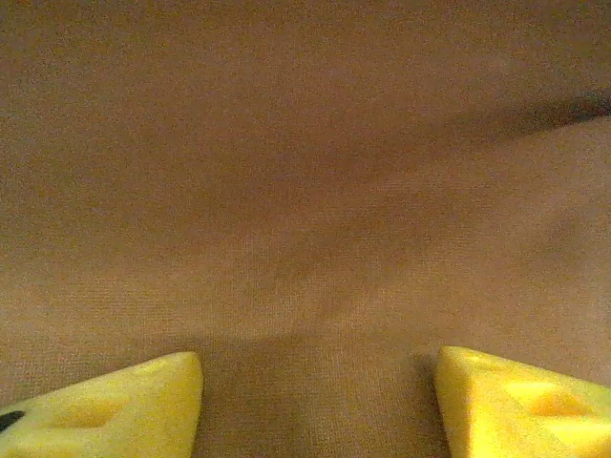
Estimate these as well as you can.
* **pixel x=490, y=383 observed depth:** 7 centimeters
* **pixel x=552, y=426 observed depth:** 6 centimeters
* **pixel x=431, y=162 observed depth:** 13 centimeters
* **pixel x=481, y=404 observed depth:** 7 centimeters
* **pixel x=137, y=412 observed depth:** 6 centimeters
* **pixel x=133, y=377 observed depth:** 8 centimeters
